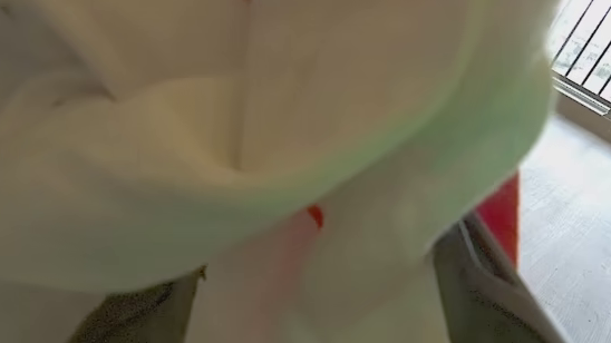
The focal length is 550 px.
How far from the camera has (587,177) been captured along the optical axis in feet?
7.950

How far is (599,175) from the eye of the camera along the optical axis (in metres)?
2.542

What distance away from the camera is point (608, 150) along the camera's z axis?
3.123m

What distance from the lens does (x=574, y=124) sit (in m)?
3.331

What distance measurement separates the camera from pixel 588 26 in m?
3.372

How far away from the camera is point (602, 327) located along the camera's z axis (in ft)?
4.416

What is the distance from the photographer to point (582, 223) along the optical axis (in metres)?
1.911
